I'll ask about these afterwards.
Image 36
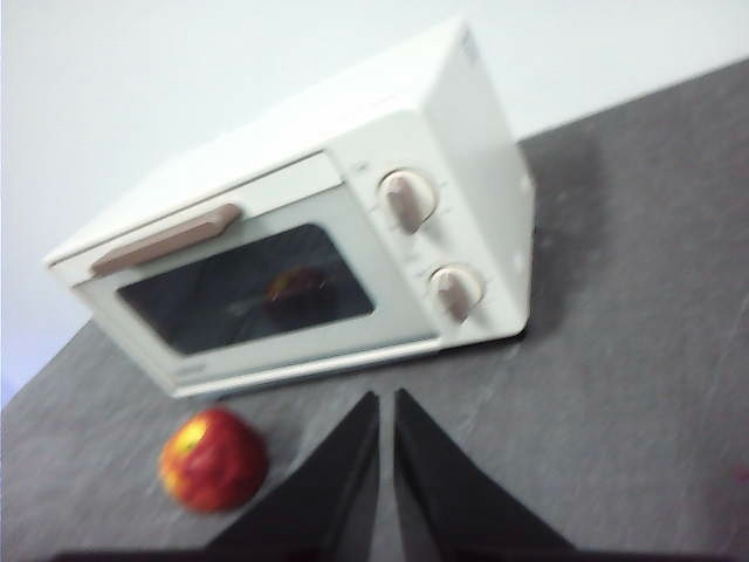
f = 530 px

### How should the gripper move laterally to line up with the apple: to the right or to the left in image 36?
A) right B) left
B)

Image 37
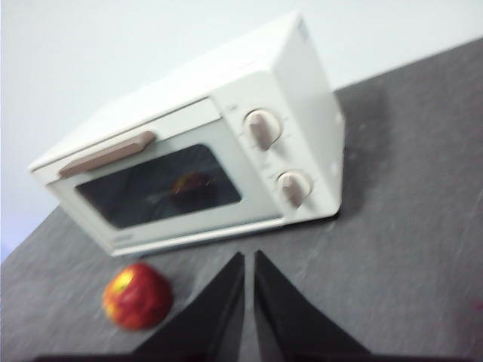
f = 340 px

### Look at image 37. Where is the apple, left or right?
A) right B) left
B)

